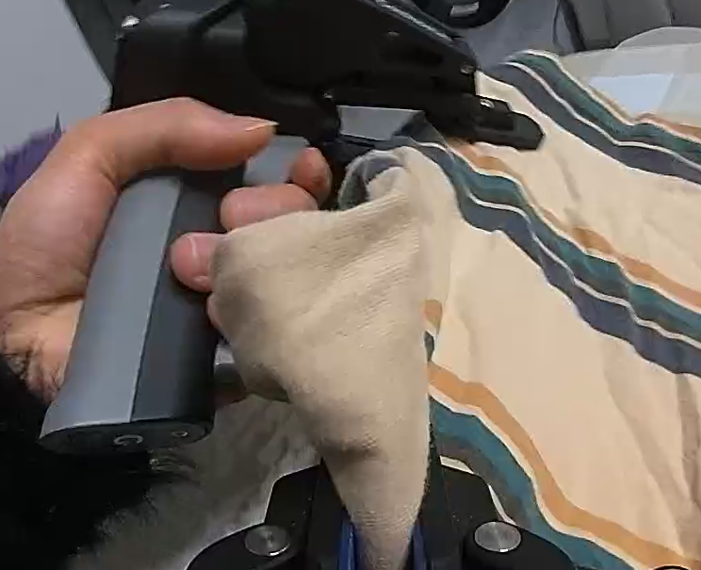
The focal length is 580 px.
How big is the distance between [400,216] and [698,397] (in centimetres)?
13.2

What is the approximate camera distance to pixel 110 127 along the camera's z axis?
16.0 cm

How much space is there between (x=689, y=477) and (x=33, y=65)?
199.6 centimetres

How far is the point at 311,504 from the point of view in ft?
0.30

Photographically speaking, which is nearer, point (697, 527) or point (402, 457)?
point (402, 457)

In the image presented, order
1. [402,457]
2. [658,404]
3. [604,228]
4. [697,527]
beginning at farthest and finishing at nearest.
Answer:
[604,228] → [658,404] → [697,527] → [402,457]

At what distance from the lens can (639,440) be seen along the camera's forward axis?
0.534 ft

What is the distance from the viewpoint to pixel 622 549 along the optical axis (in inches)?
5.38

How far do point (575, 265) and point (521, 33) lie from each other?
1.82 meters

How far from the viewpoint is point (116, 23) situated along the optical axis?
8.266 feet

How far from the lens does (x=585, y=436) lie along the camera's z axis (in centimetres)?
16.9

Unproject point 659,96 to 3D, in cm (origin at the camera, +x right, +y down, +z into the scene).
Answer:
(23.0, -14.2, 37.0)

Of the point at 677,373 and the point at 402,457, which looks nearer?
the point at 402,457

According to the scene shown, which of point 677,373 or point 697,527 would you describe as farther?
point 677,373

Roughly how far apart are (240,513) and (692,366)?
0.17 m

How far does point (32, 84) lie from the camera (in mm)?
1586

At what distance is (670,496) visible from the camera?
14.4 centimetres

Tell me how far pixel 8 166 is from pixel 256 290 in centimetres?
160.7

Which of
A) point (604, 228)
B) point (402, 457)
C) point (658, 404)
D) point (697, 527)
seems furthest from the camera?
point (604, 228)

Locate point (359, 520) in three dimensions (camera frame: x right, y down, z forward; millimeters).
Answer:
(1, 38, 86)

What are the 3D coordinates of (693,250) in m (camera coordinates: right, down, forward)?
(0.150, -0.015, 0.220)

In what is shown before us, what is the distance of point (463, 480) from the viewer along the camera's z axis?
0.10 meters

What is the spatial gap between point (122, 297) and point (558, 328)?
5.86 inches
